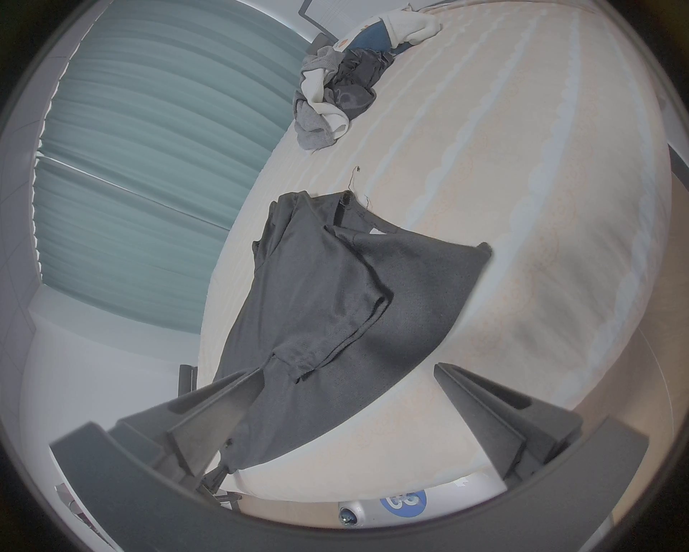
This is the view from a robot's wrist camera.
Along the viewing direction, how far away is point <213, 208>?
131.8 cm
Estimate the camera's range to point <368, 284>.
14.2 cm
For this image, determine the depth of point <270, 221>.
37.7 cm
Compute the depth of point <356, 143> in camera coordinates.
24.8 cm
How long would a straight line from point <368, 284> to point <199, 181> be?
169.6 cm
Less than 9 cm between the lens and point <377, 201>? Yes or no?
No
